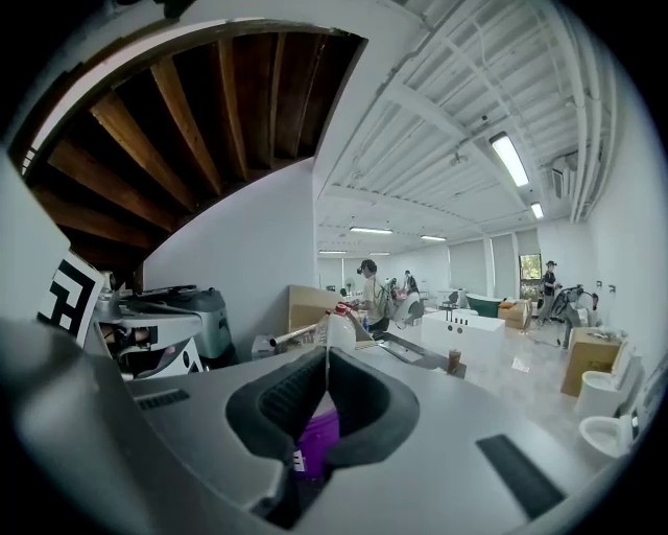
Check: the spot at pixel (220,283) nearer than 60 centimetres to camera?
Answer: no
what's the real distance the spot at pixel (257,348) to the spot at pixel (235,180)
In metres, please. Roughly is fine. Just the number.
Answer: 1.44
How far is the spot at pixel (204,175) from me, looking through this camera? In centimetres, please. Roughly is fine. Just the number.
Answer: 86
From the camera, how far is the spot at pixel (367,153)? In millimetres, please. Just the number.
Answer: 1559
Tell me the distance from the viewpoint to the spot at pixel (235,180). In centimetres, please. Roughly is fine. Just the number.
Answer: 121
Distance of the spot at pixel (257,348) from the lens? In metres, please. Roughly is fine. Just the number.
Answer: 0.97
